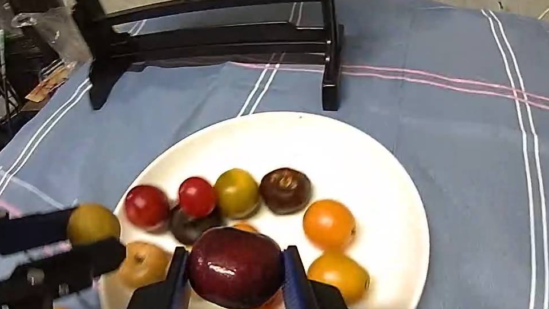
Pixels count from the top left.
> The apple at pixel (235, 270) is how far from the camera?
10.8 centimeters
> What does the red tomato at pixel (197, 195) measure across?
2.9 centimeters
> Estimate depth: the red tomato at pixel (197, 195).
26.5 centimeters
